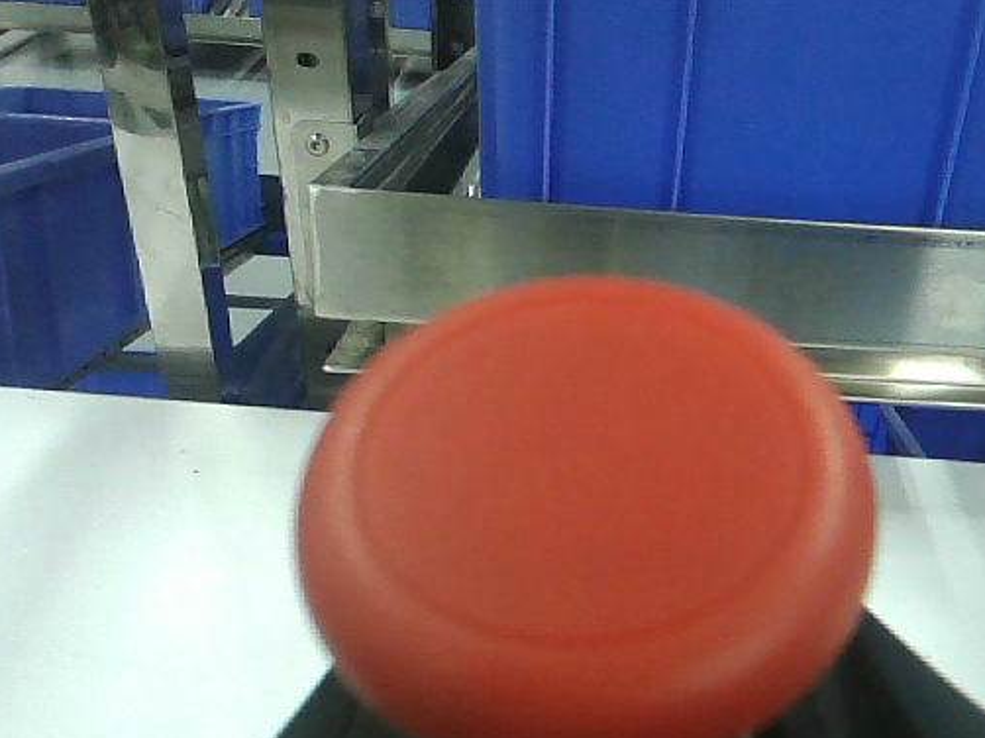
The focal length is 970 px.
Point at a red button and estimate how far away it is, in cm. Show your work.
Position in the image: (589, 513)
Edge pixels: (301, 527), (872, 527)
Size in pixels = 872 - 301 = 571 px
Actual size ~ 4.3 cm
Distance from the camera = focal length * actual size / size in pixels = 970 * 4.3 / 571 = 7.3 cm
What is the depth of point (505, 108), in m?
0.484
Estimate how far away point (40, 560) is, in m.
0.492
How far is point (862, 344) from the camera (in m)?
0.518
